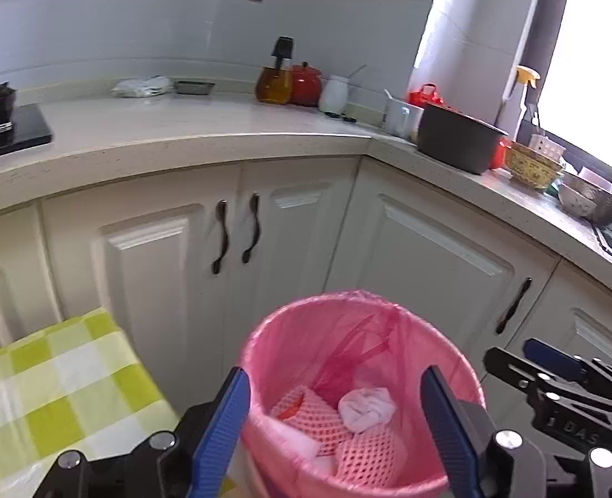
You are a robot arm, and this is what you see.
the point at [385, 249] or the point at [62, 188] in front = point at [62, 188]
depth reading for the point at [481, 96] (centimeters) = 96.7
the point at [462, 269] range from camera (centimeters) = 60.5
